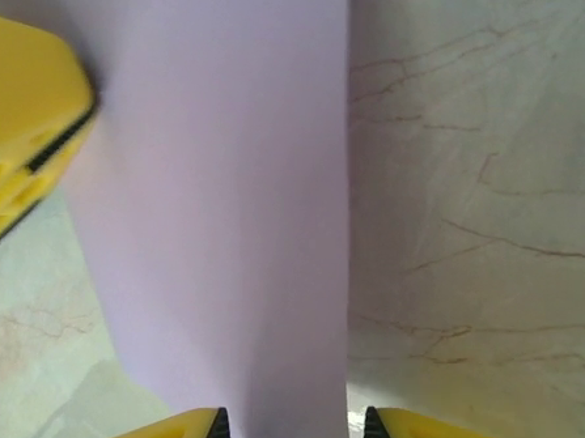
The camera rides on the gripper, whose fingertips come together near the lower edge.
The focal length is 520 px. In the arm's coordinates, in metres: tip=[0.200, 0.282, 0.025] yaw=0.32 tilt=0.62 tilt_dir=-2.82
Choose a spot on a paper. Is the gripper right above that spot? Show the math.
Paper: pixel (206, 186)
Spot straight below the gripper: (341, 383)
Error right in the image ≈ -0.032 m
Error up in the image ≈ 0.036 m
Image right, in the arm's axes = (cos(yaw), sin(yaw)) = (cos(0.32), sin(0.32)) = (0.949, 0.315)
Image up, in the arm's axes = (-sin(yaw), cos(yaw)) = (-0.315, 0.949)
Move = error right * image right + error up * image up = -0.032 * (0.949, 0.315) + 0.036 * (-0.315, 0.949) = (-0.042, 0.024) m
New position = tip + move = (0.200, 0.282) + (-0.042, 0.024) = (0.158, 0.306) m
Distance to move = sqrt((-0.042)^2 + 0.024^2) = 0.048 m
Lined up (within 0.02 m)? 0.048 >= 0.02, so no
